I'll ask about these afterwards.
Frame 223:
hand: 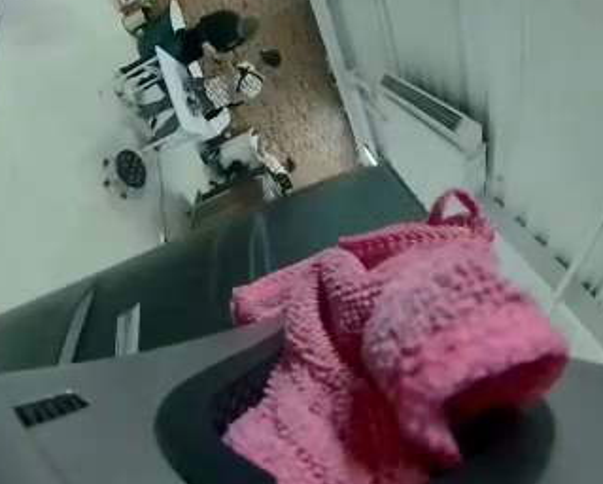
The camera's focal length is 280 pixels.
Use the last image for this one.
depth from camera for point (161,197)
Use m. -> Point (161,197) sits about 2.88 meters away.
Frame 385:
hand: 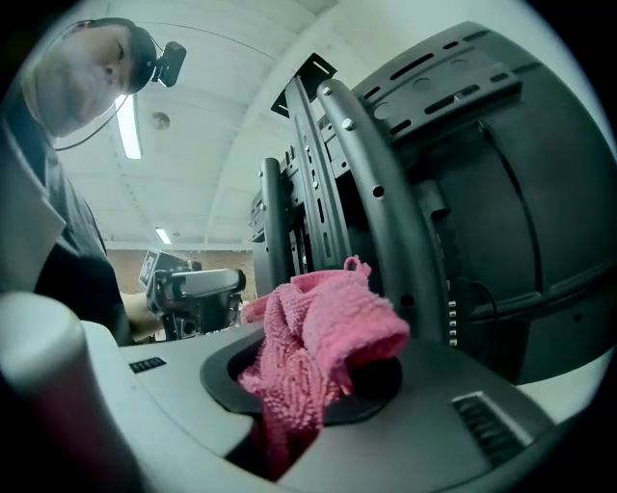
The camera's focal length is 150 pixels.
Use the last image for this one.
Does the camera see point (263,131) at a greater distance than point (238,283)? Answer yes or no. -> yes
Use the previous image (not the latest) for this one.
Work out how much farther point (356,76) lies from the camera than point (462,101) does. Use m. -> Around 1.79 meters, I think.
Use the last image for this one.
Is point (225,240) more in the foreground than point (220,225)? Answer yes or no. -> no
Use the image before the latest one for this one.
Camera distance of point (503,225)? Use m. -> Its depth is about 1.83 meters.
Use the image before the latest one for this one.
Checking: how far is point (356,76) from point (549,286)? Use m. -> Around 3.55 meters, point to point.
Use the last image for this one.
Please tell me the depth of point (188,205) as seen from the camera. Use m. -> Its depth is about 2.38 meters.
